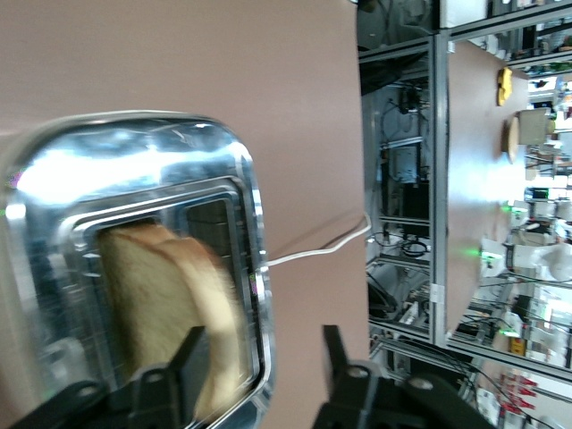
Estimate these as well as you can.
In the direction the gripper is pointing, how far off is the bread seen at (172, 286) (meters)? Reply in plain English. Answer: The remaining forward travel before the fingers are even with the bread seen at (172, 286) is 0.012 meters.
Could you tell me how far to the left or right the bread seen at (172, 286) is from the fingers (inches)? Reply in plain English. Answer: Seen from the wrist camera, the bread seen at (172, 286) is offset from the fingertips by 1.9 inches to the left.
